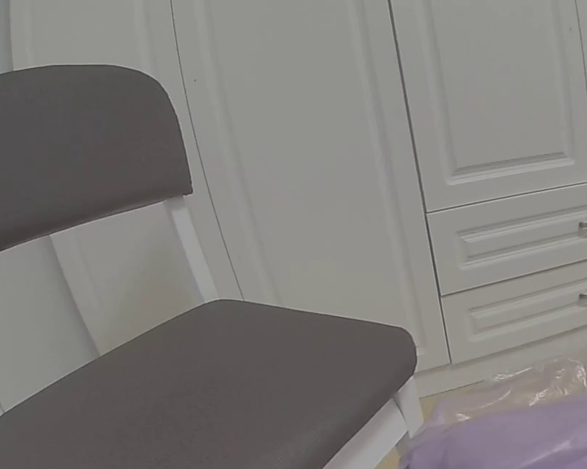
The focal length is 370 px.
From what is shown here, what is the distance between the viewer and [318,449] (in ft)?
0.70

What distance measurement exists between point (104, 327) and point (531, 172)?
98.9 centimetres

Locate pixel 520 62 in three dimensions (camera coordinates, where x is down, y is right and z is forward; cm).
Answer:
(-35.9, 41.7, 61.3)

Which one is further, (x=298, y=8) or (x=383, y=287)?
(x=383, y=287)

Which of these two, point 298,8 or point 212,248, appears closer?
point 298,8

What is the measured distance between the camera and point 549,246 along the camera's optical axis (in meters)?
0.67

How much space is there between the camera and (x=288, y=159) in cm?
72.1

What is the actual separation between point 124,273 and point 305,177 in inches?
16.91

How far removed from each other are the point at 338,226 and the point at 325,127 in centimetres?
18.9

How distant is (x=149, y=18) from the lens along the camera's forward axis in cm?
69.9

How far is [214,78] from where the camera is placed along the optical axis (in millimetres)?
708

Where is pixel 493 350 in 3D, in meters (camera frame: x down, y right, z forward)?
(0.271, 0.449, 0.752)

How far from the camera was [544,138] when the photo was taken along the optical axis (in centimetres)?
63.6

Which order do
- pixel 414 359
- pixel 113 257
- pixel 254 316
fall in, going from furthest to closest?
pixel 113 257 > pixel 254 316 > pixel 414 359

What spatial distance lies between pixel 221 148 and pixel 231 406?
21.76 inches

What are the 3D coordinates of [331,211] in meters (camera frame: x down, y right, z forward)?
(-0.045, 0.070, 0.731)

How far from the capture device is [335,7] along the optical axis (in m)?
0.65

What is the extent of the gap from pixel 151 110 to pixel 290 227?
330 millimetres

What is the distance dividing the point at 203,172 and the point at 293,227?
20.2 centimetres

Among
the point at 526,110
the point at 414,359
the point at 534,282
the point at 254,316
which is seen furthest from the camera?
the point at 534,282

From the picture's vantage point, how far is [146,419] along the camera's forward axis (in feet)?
0.94

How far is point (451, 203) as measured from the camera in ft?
2.27

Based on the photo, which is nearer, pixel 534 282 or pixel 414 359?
pixel 414 359
